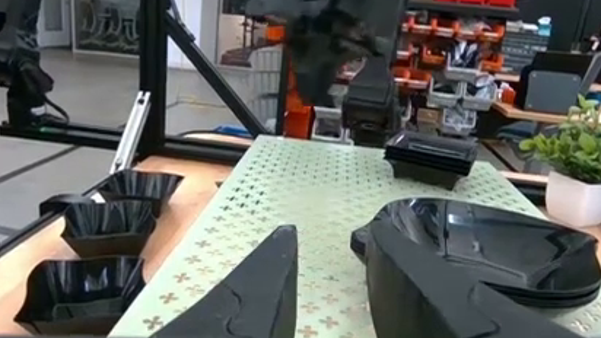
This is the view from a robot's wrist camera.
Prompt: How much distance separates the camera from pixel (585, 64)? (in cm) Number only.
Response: 232.9

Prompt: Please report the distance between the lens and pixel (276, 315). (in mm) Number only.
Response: 64

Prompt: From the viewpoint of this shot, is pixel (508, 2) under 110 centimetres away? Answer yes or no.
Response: No

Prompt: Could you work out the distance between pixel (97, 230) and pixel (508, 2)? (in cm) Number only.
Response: 228.3

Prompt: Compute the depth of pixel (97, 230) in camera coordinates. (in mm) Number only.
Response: 503

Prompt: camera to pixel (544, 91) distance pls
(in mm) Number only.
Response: 2288

